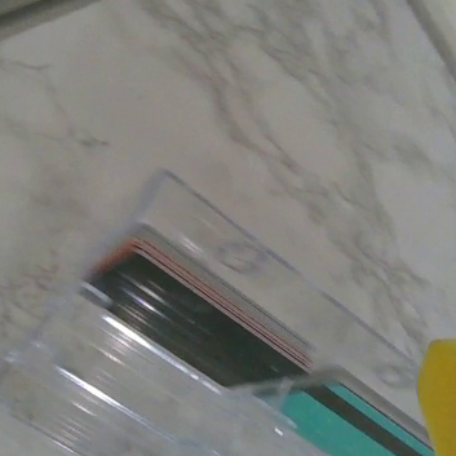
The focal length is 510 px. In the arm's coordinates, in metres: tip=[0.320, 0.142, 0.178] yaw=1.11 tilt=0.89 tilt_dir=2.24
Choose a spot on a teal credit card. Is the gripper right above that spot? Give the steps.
Teal credit card: pixel (333, 419)
Spot straight below the gripper: (9, 350)
Error right in the image ≈ 0.125 m
Error up in the image ≈ -0.026 m
Image right, in the arm's axes = (cos(yaw), sin(yaw)) = (cos(1.11), sin(1.11)) = (0.445, 0.896)
Image up, in the arm's axes = (-sin(yaw), cos(yaw)) = (-0.896, 0.445)
Move = error right × image right + error up × image up = 0.125 × (0.445, 0.896) + (-0.026) × (-0.896, 0.445) = (0.079, 0.100) m
New position = tip + move = (0.320, 0.142) + (0.079, 0.100) = (0.399, 0.242) m
Length of the move = √(0.079² + 0.100²) = 0.127 m
Lined up (within 0.02 m)? 0.127 ≥ 0.02, so no
